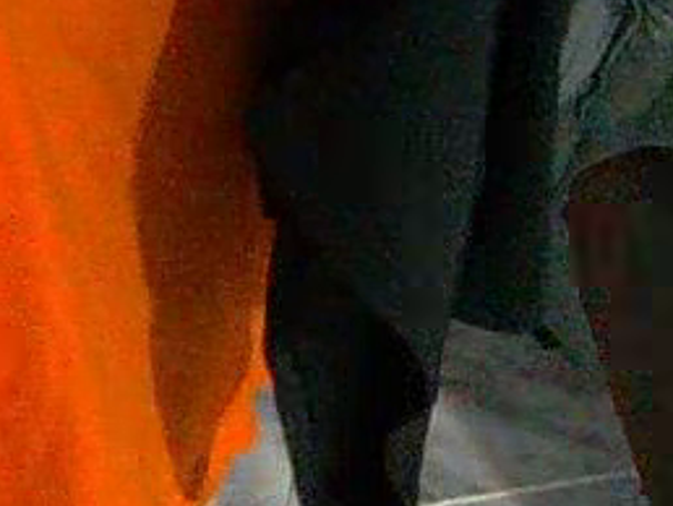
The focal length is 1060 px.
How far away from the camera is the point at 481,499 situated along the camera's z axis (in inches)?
39.23

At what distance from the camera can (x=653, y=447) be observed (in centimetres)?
9.8

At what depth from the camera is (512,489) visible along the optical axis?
1011 mm

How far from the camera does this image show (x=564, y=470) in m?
1.033

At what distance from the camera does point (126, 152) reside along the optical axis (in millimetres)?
367
